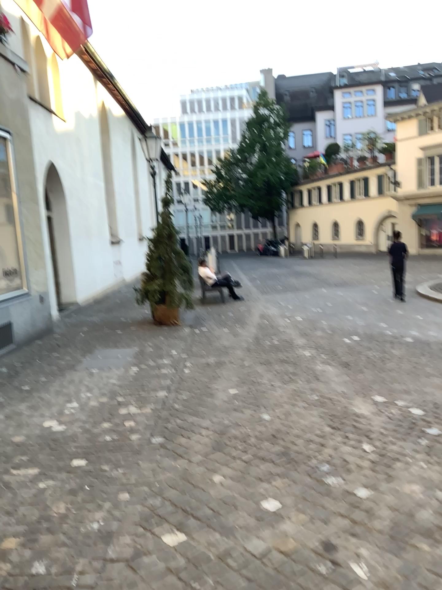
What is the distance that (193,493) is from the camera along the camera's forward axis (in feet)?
9.96

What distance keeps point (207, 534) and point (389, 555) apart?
90 centimetres

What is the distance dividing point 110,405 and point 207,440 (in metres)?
1.46

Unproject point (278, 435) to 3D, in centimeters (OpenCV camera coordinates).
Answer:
(47, 117, 390)

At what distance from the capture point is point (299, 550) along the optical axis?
236 centimetres

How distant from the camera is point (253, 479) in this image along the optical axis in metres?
3.18

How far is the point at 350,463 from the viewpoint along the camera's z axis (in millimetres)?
3291

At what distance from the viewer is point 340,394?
189 inches

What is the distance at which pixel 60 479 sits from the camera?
3350 millimetres

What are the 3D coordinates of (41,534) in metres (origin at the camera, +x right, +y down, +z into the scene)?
(-0.96, 1.33, 2.65)

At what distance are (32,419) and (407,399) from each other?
354cm

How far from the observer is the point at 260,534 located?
253cm

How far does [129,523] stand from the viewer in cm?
272

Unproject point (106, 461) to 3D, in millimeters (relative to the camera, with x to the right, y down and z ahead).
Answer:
(-843, 1272, 3619)

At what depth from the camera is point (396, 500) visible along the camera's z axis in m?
2.76
